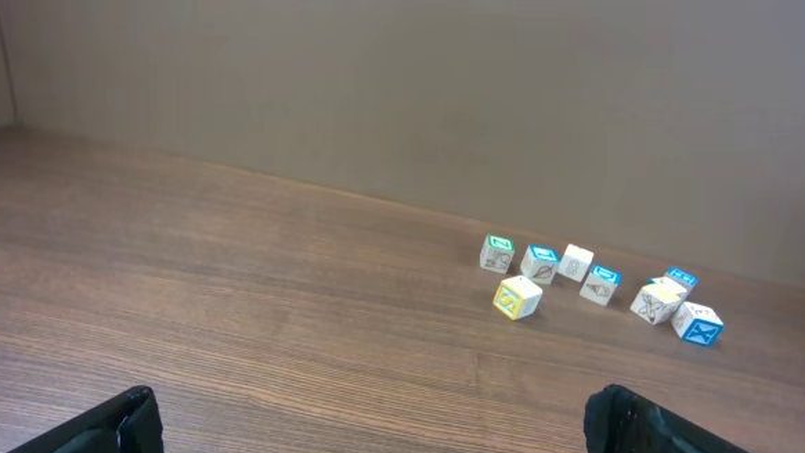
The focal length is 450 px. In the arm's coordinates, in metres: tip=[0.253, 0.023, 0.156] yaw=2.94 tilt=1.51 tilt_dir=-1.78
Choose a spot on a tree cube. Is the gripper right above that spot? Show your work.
Tree cube: pixel (516, 298)
Going straight down, the gripper lands: below the picture
Offset right in the picture ~ 0.158 m
Offset up in the picture ~ 0.284 m
Picture right, in the arm's axes = (cos(yaw), sin(yaw)) = (cos(2.94), sin(2.94)) = (-0.980, 0.200)
Picture up, in the arm's axes = (-sin(yaw), cos(yaw)) = (-0.200, -0.980)
Move = offset right * picture right + offset up * picture up = 0.158 * (-0.980, 0.200) + 0.284 * (-0.200, -0.980) = (-0.212, -0.247) m
Goal = tip + move = (0.253, 0.023) + (-0.212, -0.247) = (0.041, -0.224) m
Length of the move = sqrt((-0.212)**2 + (-0.247)**2) = 0.326 m
Lined up (within 0.02 m)? 0.326 >= 0.02, so no
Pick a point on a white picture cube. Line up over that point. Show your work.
White picture cube: pixel (498, 250)
Going straight down, the gripper lands: below the picture
Offset right in the picture ~ 0.158 m
Offset up in the picture ~ 0.368 m
Picture right, in the arm's axes = (cos(yaw), sin(yaw)) = (cos(2.94), sin(2.94)) = (-0.980, 0.200)
Picture up, in the arm's axes = (-sin(yaw), cos(yaw)) = (-0.200, -0.980)
Move = offset right * picture right + offset up * picture up = 0.158 * (-0.980, 0.200) + 0.368 * (-0.200, -0.980) = (-0.228, -0.329) m
Goal = tip + move = (0.253, 0.023) + (-0.228, -0.329) = (0.025, -0.306) m
Length of the move = sqrt((-0.228)**2 + (-0.329)**2) = 0.400 m
Lined up already (within 0.02 m)? 0.400 >= 0.02, so no
